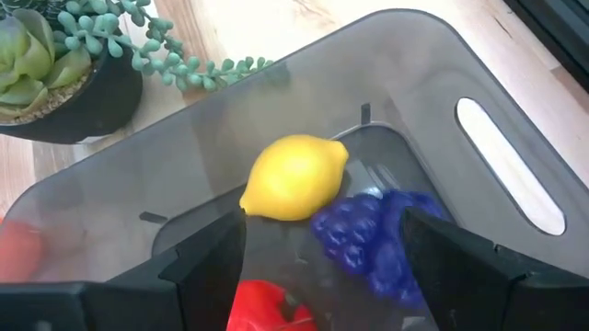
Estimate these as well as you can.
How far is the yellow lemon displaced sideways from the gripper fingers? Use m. left by 0.011
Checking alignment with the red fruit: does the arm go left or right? left
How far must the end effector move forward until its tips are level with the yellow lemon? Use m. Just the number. 0.035
